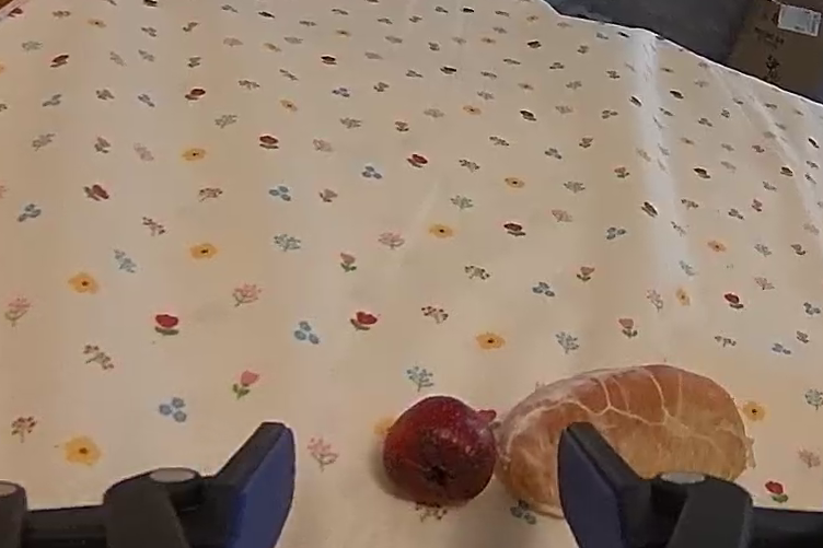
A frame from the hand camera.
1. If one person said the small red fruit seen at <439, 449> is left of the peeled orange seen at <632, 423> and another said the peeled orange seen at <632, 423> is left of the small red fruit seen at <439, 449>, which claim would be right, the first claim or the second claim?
the first claim
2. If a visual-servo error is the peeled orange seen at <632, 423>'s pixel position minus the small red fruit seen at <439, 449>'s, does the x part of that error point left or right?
right
